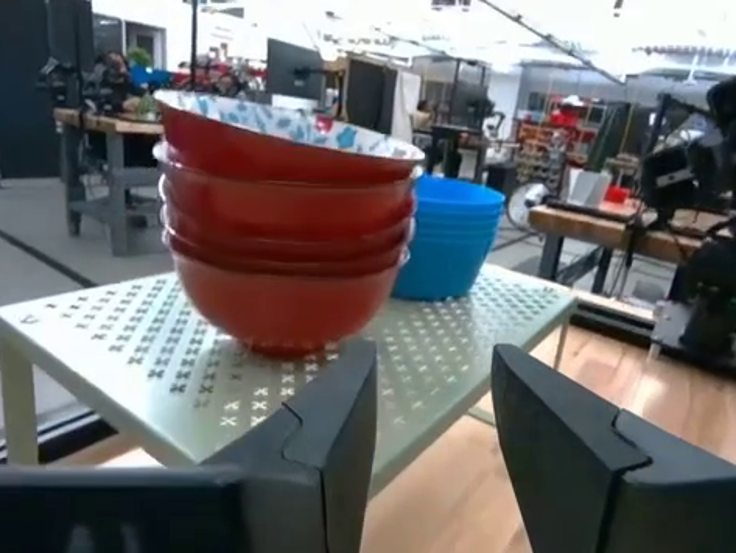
How far is pixel [579, 192] located from pixel [529, 47]? [metres] Tell me briefly. Answer: About 3.21 meters apart.
How far is it from pixel [627, 396] over to pixel [341, 21]? [metres] Tell me briefly. Answer: 5.14 meters or so.
If I drew a straight line from pixel [3, 159] to pixel [612, 94], how long would it be? [metres] Tell me briefly. Answer: roughly 5.30 meters
Note to self: check how much farther pixel [150, 22] is from the camera than pixel [627, 396]. [metres] Tell me briefly. Answer: 3.76 meters, approximately.
distance camera pixel [612, 94]
[metres] Tell me briefly. Answer: Its depth is about 4.45 meters.
Depth of pixel [529, 47] from the viewer? [metres] Tell me briefly. Answer: 4.58 meters, roughly.
